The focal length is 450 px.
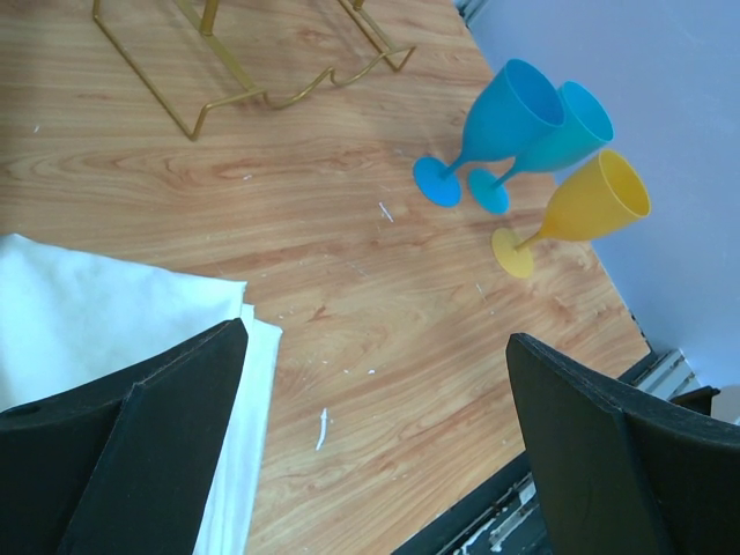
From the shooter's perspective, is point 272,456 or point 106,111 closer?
point 272,456

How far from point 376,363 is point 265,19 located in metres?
0.431

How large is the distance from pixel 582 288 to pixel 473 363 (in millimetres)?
272

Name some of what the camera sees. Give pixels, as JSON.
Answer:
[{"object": "gold wine glass rack", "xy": [145, 78]}]

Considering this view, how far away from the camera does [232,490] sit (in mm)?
304

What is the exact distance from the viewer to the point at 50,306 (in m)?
0.292

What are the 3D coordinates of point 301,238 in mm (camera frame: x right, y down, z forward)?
(-73, -41, 435)

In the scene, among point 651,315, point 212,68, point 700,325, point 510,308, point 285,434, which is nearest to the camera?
point 285,434

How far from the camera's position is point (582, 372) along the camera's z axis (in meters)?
0.104

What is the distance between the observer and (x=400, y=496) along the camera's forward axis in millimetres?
379

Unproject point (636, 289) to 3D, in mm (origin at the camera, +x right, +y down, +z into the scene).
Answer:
(438, 14, 755)

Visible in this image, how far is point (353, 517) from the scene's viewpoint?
1.153ft

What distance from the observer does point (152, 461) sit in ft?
0.295

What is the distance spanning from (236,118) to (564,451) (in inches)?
17.57

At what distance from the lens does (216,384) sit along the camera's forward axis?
124mm

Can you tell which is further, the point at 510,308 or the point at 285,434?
the point at 510,308

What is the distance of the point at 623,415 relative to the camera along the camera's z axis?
0.264 ft

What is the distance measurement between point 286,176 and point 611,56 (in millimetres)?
583
